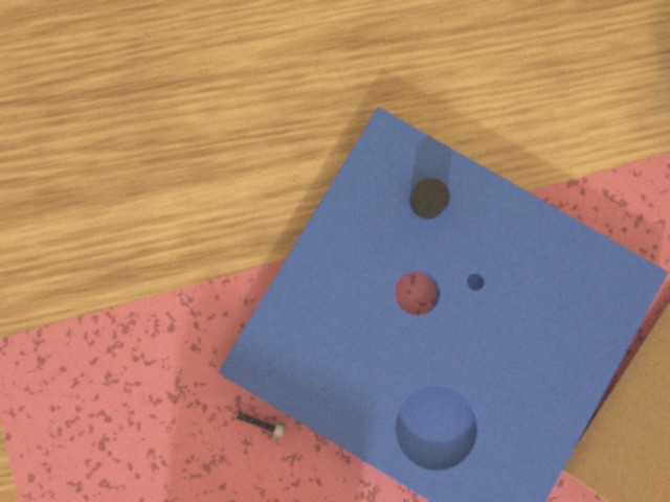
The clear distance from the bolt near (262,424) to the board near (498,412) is 6mm.
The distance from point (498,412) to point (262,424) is 127mm.
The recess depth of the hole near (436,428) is 7mm.
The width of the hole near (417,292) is 25mm.
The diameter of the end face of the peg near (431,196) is 20mm.
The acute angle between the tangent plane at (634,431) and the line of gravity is 45°.
